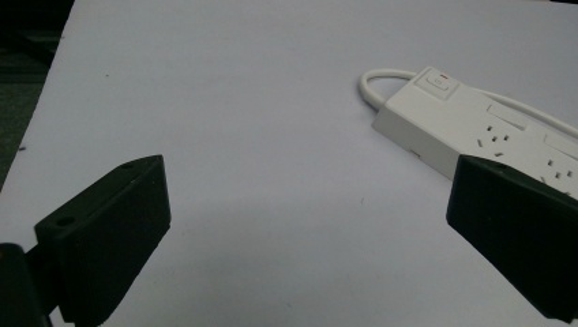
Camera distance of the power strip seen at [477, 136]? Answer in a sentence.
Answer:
The power strip seen at [477, 136] has a depth from the camera of 0.214 m.
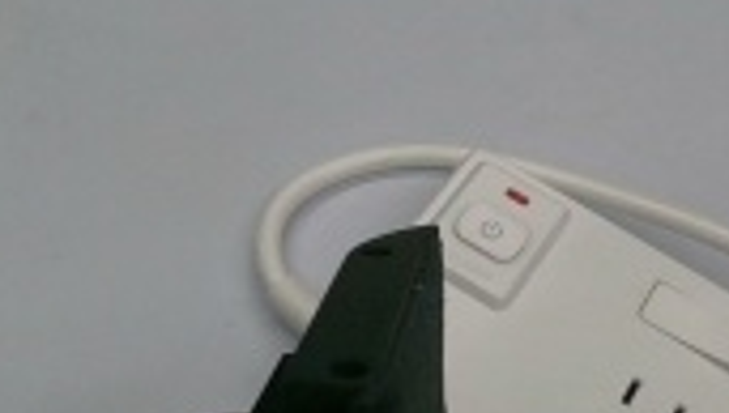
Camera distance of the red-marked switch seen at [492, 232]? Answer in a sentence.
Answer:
The red-marked switch seen at [492, 232] has a depth from the camera of 0.239 m.
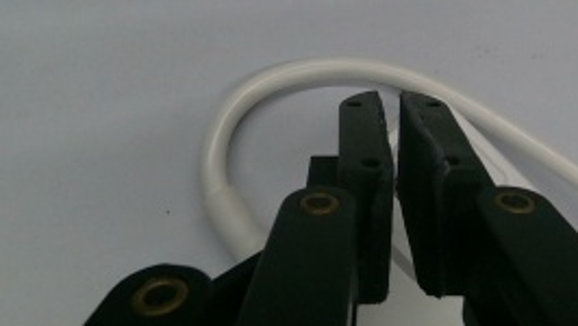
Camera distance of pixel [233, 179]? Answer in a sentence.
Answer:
Pixel [233, 179] has a depth from the camera of 0.142 m.
